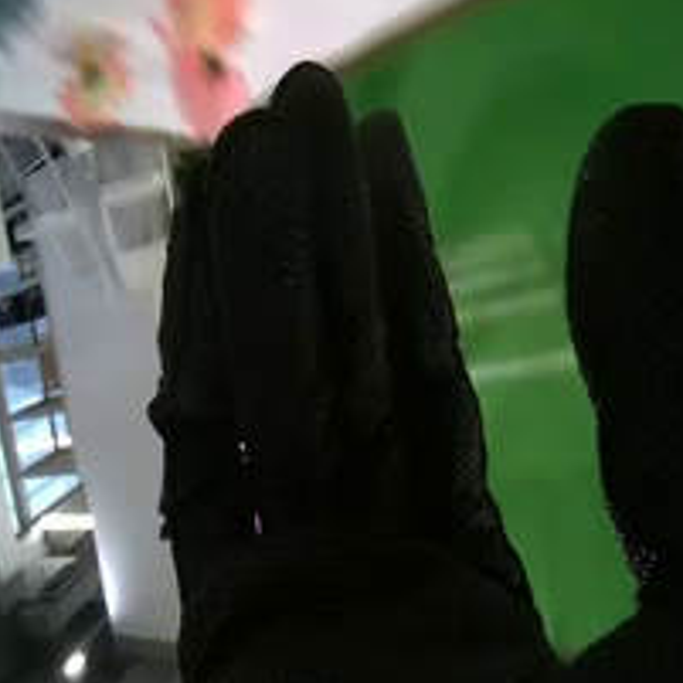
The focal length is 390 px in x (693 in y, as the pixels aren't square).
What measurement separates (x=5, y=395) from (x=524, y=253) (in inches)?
194.55

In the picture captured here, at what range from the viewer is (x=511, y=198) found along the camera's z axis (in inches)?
42.74

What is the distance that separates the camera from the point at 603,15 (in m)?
0.966

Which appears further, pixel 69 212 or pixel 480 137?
pixel 69 212

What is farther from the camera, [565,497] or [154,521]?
[154,521]

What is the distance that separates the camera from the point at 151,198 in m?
2.611

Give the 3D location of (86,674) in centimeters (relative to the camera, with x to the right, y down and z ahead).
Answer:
(-211.3, 155.4, 318.7)

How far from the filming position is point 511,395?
3.804 ft

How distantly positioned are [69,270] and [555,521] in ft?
10.694

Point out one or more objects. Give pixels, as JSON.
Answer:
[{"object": "peach flower", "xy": [93, 79]}]

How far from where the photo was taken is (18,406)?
3954 millimetres

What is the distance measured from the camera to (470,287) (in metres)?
1.150

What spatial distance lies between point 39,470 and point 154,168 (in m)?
2.919

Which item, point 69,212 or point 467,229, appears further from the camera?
point 69,212

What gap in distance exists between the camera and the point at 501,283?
3.687 feet

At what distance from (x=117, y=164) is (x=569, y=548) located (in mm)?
2727

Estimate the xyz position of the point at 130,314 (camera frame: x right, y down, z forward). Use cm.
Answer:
(-152.8, -11.1, 279.4)

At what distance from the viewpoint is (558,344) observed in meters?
1.104
